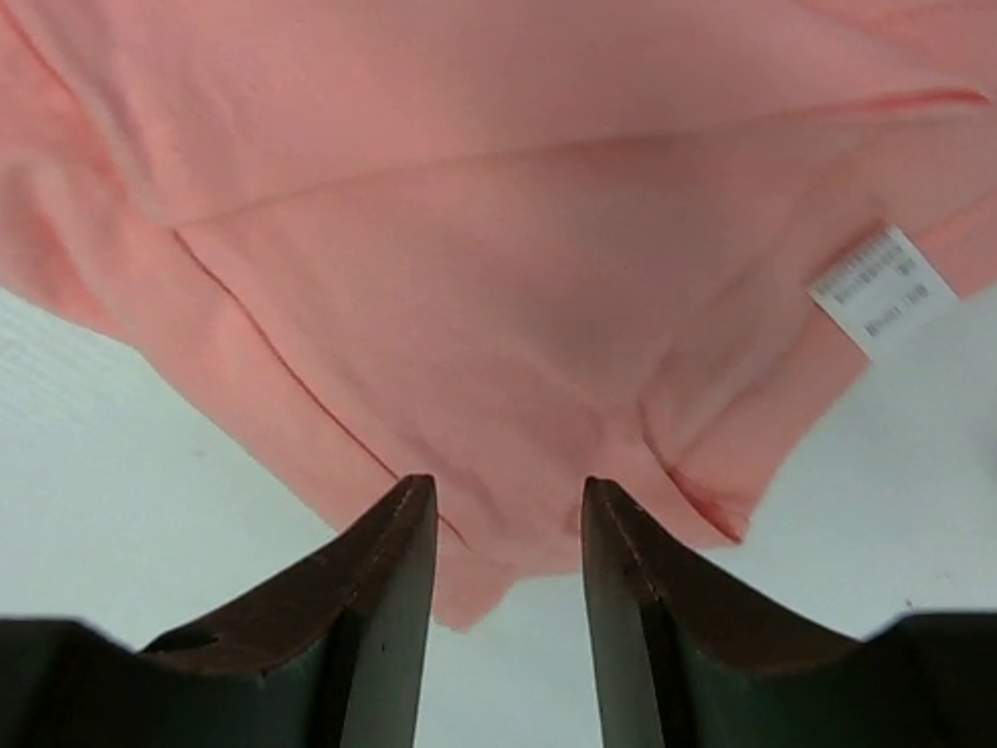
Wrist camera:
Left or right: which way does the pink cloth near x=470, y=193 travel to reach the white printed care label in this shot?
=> right
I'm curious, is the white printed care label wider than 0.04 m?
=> No
